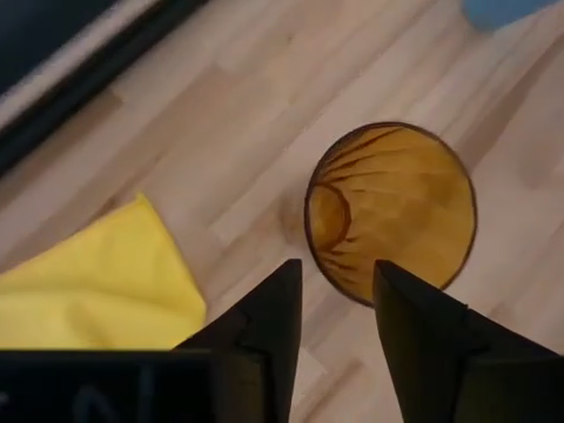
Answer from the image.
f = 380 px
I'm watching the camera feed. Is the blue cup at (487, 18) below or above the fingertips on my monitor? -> In the camera image, the blue cup at (487, 18) is above the fingertips.
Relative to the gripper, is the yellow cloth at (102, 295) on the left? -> yes
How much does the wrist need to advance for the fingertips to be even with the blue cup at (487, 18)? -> Close to 31.1 cm.
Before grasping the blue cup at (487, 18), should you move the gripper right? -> yes
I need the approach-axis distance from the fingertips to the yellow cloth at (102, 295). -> 14.8 cm from the fingertips.
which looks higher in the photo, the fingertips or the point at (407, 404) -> In the photo, the fingertips appear higher than the point at (407, 404).
